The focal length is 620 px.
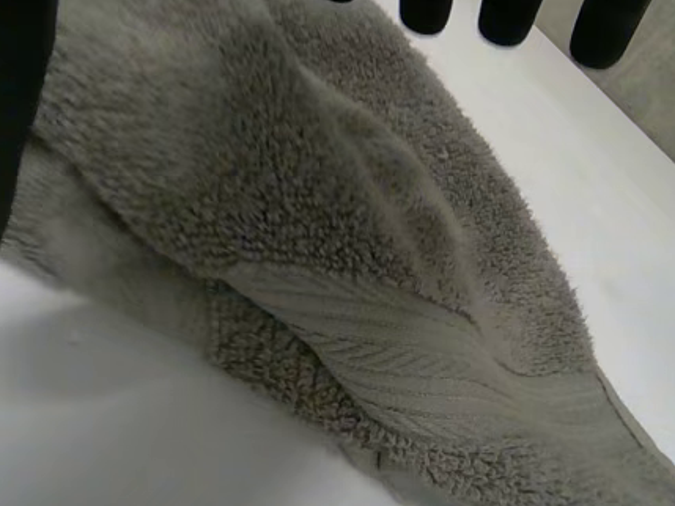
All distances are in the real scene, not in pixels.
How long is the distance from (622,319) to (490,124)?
0.147 metres

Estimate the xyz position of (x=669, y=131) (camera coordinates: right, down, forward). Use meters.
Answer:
(0.328, -0.121, 0.620)

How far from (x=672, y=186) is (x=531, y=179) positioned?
25.4 cm

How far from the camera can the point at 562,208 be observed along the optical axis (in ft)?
1.202

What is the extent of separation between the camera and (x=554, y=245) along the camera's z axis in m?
0.328

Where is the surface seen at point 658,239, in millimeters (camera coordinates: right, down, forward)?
(216, -9, 424)

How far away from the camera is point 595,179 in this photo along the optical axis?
0.437m

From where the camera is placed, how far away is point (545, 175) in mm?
387

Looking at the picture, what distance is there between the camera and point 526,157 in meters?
0.389

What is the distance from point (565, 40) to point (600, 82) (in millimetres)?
61

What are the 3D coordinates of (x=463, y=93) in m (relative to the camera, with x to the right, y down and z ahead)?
(0.082, -0.104, 0.405)

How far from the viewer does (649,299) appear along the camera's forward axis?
0.348m

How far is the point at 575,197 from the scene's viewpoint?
0.389 m

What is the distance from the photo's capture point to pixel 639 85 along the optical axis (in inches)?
24.93

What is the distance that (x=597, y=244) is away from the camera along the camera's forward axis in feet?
1.181
